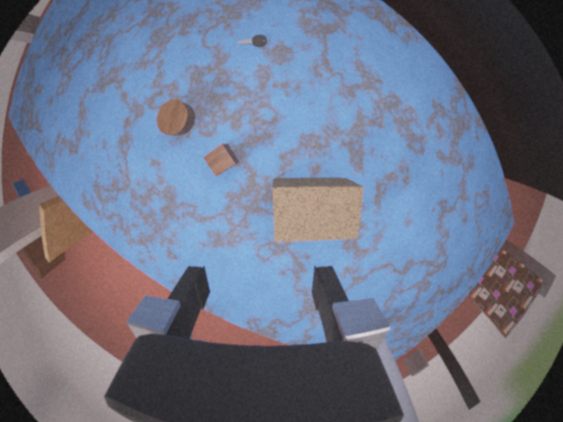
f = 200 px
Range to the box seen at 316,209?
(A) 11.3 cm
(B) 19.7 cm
B

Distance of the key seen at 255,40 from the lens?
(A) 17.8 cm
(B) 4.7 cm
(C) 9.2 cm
A

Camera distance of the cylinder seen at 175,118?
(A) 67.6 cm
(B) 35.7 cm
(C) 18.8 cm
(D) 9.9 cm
C

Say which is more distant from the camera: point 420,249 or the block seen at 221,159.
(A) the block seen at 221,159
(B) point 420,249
B

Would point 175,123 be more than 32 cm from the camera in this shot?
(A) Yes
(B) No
B

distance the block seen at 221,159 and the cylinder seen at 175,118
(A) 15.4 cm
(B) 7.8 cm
B

